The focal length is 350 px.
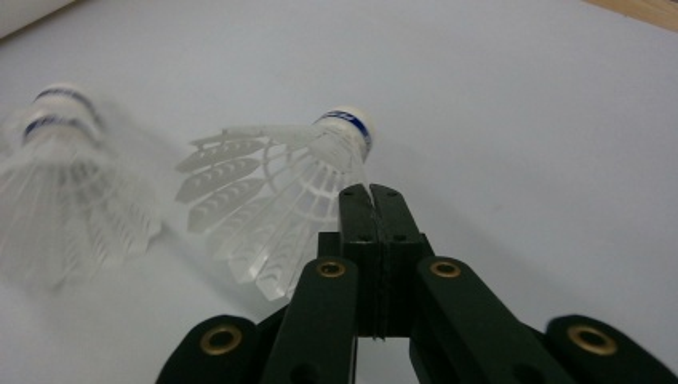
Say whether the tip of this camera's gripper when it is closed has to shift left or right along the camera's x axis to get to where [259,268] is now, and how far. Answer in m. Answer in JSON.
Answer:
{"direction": "left", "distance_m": 0.042}

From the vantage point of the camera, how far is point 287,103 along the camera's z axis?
20.9 cm

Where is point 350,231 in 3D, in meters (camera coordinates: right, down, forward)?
(0.003, 0.010, 0.086)

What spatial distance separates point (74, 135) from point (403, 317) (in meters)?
0.20

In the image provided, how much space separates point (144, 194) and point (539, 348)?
17.8 centimetres

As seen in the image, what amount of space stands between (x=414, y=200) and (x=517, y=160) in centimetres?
6.6

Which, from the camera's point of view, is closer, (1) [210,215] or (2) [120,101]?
(1) [210,215]

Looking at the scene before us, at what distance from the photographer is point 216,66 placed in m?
0.23

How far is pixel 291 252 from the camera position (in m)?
0.15

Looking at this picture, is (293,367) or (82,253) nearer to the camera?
(293,367)

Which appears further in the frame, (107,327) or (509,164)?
(509,164)

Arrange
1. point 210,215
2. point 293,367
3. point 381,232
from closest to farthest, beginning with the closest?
point 293,367
point 381,232
point 210,215

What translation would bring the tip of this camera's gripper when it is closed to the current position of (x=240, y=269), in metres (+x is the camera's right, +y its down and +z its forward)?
(-0.051, 0.028, 0.039)

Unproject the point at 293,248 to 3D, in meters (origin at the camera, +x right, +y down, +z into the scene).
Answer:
(-0.019, 0.025, 0.151)

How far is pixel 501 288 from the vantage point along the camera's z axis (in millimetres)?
155

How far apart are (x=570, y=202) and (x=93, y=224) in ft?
0.78

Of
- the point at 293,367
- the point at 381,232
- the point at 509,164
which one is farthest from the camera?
the point at 509,164

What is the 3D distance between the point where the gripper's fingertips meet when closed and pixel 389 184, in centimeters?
7.2

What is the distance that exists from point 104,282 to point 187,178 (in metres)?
0.06

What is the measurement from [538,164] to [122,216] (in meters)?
0.22

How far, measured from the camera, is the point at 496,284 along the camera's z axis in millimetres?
156

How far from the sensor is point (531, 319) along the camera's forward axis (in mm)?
148

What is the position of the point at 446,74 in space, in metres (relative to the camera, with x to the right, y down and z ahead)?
(0.071, -0.077, 0.227)

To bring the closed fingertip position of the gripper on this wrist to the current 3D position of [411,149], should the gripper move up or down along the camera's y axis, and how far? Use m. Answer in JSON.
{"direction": "up", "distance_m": 0.030}

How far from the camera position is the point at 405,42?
9.56 inches

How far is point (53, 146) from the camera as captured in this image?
186mm

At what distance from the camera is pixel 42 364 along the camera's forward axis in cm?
13.4
